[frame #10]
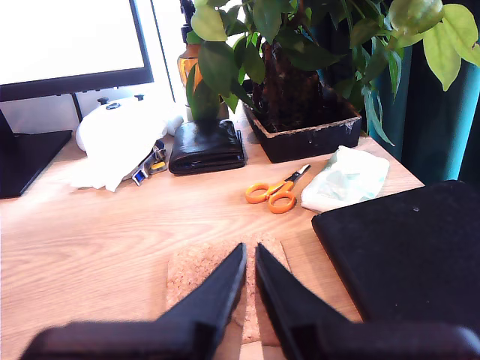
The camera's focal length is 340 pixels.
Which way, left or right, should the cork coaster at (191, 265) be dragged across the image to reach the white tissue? Right.
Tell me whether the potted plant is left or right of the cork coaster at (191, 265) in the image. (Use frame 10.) Right.
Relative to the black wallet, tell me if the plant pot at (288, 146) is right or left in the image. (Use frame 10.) Right.
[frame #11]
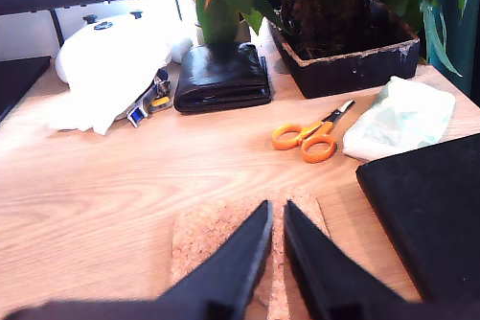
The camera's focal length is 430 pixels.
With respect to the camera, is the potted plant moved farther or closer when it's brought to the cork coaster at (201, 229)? Closer.
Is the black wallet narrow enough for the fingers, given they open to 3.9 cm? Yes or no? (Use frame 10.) No.
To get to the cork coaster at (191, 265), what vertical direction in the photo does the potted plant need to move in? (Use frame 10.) Down.
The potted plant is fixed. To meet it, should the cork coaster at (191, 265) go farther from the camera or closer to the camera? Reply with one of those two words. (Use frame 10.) Farther.
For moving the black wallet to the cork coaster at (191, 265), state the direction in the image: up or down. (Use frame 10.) Down.
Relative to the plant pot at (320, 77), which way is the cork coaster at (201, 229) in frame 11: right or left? Left.
